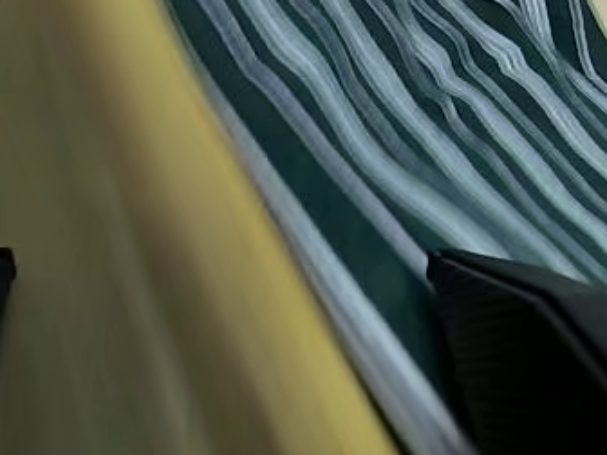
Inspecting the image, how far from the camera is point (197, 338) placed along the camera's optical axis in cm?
10.3

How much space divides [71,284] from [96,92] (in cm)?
4.8

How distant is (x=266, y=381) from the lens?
10.4 centimetres

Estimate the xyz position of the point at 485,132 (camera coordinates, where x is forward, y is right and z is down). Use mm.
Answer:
(178, 55, -29)

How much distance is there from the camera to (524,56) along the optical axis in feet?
0.686

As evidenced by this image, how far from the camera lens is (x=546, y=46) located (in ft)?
0.724

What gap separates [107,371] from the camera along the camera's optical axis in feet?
0.315

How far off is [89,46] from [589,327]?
0.385 feet

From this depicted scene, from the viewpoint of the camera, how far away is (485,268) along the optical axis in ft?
0.296

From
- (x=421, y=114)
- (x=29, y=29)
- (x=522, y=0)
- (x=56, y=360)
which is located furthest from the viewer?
(x=522, y=0)

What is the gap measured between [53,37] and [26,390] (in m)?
0.085

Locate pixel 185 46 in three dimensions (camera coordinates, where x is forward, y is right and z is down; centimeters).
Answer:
(13.9, -3.1, -4.8)

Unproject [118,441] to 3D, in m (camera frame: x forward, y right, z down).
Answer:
(0.089, -0.031, 0.036)

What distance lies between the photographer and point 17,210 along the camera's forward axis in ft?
0.334

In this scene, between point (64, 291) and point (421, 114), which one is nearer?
point (64, 291)

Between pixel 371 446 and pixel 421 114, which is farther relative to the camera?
pixel 421 114

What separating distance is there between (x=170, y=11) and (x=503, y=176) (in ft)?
0.349

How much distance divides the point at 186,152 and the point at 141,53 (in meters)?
0.032

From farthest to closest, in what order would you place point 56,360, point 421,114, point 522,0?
point 522,0 → point 421,114 → point 56,360

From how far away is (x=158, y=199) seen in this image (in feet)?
0.372

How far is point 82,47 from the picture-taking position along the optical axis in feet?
0.415

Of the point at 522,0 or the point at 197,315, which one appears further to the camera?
the point at 522,0

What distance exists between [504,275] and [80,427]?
0.231 ft
